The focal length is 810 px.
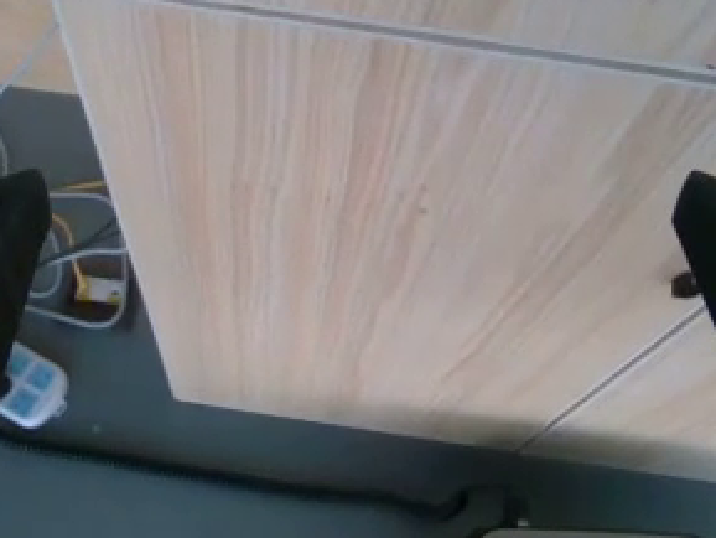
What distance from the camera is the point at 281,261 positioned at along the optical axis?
61.4cm

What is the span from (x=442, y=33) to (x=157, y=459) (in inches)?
29.91

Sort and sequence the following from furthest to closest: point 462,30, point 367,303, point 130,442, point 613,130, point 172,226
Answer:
point 130,442
point 367,303
point 172,226
point 613,130
point 462,30

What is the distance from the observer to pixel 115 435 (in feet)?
3.295

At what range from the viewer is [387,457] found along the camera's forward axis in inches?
40.88

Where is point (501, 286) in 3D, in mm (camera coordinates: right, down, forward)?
(104, 12, 613)

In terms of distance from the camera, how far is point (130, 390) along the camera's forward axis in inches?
40.34

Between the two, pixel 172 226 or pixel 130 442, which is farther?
pixel 130 442

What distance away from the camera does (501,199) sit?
1.666ft

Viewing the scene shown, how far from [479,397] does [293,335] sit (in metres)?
0.217

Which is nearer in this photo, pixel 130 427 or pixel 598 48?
pixel 598 48

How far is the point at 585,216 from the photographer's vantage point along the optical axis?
1.686 feet

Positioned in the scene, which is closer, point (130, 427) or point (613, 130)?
point (613, 130)

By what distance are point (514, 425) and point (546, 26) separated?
62.6cm

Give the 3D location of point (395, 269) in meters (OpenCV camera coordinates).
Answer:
(0.026, 0.000, 0.605)

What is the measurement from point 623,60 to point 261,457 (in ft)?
2.461

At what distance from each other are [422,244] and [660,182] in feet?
0.526

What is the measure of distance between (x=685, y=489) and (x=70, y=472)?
29.84 inches

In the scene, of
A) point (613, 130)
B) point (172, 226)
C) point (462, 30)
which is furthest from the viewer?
point (172, 226)

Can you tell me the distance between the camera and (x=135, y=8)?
0.383 m

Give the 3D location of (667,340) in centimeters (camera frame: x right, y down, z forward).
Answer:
(24.4, 5.6, 67.3)

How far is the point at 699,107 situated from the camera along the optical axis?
0.412 metres

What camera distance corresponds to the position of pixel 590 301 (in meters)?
0.620
